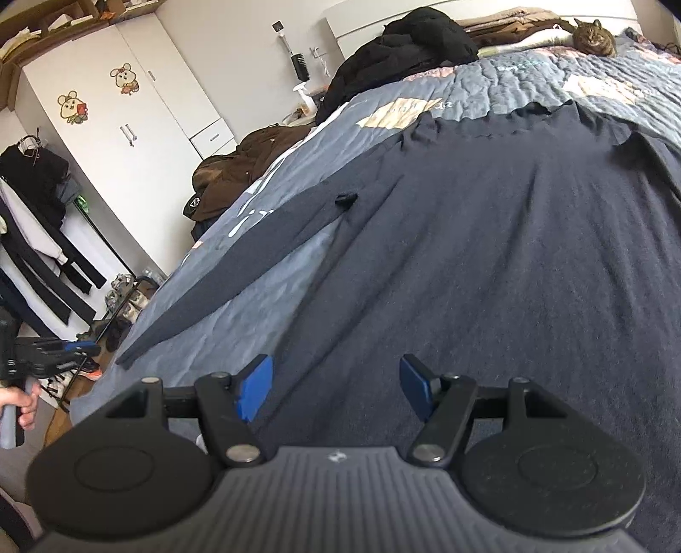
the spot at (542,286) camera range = 209 millimetres
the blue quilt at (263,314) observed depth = 347 millimetres
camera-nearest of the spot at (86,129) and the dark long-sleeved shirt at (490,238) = the dark long-sleeved shirt at (490,238)
